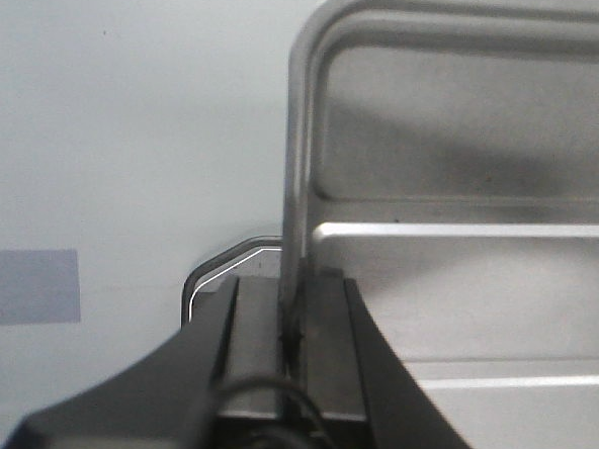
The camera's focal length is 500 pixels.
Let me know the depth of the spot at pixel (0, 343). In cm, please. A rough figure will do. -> 102 cm
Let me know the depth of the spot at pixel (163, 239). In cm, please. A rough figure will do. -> 97 cm
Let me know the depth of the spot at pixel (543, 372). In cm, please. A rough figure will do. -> 18 cm
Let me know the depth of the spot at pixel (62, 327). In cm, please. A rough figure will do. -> 103 cm
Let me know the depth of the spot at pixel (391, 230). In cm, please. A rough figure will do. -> 15 cm
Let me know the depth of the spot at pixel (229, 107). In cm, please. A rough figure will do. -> 87 cm
